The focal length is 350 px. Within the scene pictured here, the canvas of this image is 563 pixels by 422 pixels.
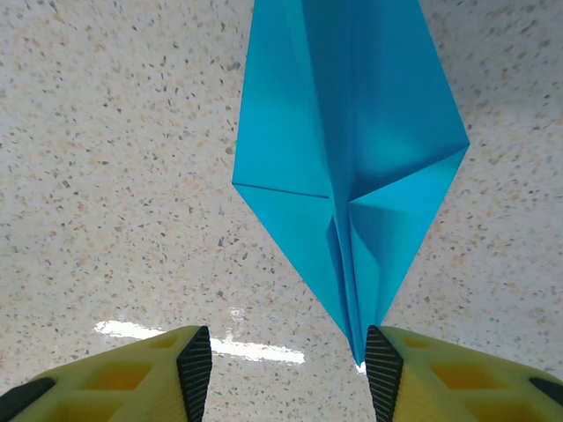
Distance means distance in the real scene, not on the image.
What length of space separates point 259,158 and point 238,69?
0.051 m

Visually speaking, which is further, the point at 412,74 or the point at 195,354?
the point at 412,74

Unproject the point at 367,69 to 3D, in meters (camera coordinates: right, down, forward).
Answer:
(0.039, -0.064, 0.155)

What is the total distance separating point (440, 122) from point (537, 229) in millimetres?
90

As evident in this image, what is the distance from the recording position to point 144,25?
0.183m

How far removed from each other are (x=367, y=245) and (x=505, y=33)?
0.124 metres

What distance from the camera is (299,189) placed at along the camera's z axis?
6.76 inches

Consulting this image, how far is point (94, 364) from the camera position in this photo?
0.067 m

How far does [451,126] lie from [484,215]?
0.063 meters

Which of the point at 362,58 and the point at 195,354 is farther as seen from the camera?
the point at 362,58

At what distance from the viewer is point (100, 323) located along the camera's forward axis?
21.8 centimetres

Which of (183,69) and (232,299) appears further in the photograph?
(232,299)

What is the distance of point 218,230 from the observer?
0.199 meters

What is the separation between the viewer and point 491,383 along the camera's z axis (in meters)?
0.061

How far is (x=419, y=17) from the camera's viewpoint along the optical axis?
149 millimetres

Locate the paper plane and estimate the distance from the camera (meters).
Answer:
(351, 150), 0.161 meters

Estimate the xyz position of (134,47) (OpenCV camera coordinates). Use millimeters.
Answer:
(-79, -88, 185)

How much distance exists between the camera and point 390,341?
0.076 metres
